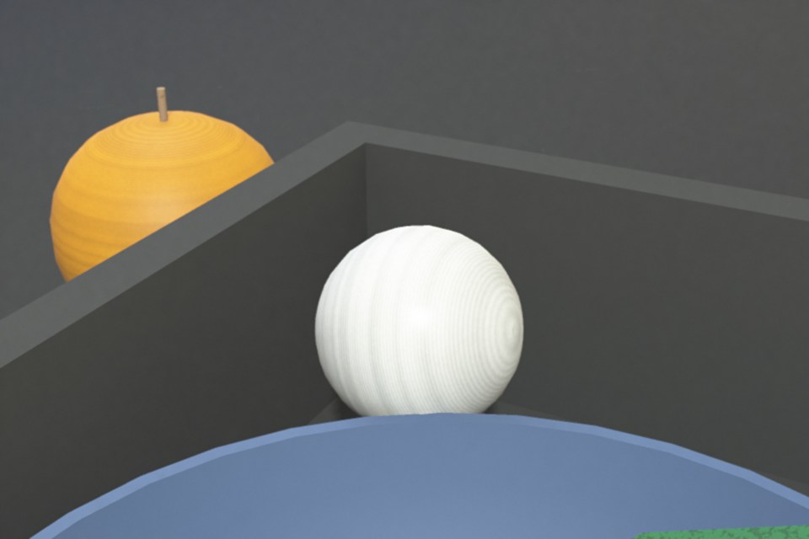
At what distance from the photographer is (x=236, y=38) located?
0.71 m

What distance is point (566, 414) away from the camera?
0.33 metres

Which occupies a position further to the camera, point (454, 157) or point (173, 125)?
point (173, 125)

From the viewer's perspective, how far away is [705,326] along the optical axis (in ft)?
0.97

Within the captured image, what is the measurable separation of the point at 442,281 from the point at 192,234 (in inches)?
2.87

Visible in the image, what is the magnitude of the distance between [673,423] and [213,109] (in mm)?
346

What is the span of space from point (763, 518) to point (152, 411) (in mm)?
131

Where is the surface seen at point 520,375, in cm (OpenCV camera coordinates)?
(3.3, 3.0, 32.9)

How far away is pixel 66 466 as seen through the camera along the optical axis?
237mm

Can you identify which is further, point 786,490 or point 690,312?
point 690,312

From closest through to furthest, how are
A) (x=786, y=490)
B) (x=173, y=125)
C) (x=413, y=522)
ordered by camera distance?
(x=786, y=490), (x=413, y=522), (x=173, y=125)

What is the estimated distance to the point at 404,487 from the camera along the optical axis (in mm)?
226

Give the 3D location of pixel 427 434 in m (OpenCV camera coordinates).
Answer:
(0.004, 0.032, 0.224)

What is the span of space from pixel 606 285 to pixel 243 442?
12.4 cm

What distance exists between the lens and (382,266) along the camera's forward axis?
225 millimetres

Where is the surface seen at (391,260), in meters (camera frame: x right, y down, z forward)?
(-0.003, -0.002, 0.225)

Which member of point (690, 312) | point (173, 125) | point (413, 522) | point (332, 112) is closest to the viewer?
point (413, 522)

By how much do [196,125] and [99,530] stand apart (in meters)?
0.18

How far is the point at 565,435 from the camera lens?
0.22m

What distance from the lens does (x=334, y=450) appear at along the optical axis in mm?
222

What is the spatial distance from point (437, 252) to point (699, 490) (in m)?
0.07

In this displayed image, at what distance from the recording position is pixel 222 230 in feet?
0.88
